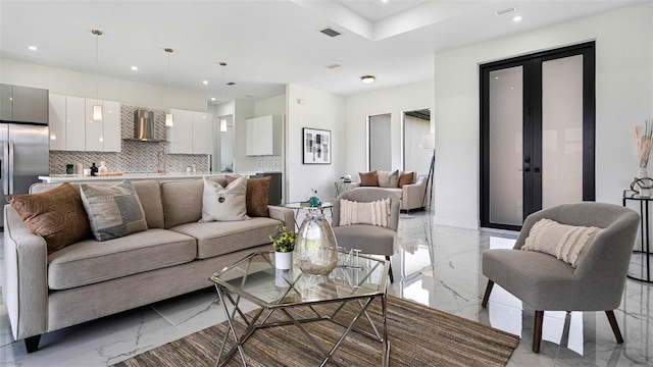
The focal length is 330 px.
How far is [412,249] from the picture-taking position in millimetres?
4102

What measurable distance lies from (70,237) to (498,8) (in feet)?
16.0

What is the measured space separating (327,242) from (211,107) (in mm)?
9489

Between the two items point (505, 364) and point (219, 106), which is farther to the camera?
point (219, 106)

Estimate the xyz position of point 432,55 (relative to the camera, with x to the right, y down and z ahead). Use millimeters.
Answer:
(1834, -2224, 5695)

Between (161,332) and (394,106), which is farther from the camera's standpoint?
(394,106)

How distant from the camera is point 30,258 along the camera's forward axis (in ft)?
5.73

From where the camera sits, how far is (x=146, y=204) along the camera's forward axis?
2836mm

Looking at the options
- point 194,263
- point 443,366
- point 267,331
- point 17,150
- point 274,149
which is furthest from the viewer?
point 274,149

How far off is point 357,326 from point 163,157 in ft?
22.4

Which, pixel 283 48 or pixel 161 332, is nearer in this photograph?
pixel 161 332

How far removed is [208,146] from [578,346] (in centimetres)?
755

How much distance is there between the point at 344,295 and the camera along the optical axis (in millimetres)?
1543

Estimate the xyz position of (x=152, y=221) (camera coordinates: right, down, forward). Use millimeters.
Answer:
(-1504, 331, 2834)

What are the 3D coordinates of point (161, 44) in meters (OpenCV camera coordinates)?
(-2.53, -2.14, 5.03)

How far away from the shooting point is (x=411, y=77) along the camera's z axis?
7.17 meters

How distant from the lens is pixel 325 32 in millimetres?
4633

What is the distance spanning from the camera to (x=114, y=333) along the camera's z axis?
2.03m

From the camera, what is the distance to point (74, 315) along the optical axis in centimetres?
190

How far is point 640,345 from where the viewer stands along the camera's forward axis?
188 cm

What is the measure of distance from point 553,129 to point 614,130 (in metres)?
0.67

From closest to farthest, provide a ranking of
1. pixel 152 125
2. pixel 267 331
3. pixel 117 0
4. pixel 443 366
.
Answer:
pixel 443 366, pixel 267 331, pixel 117 0, pixel 152 125

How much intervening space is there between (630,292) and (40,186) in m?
4.76
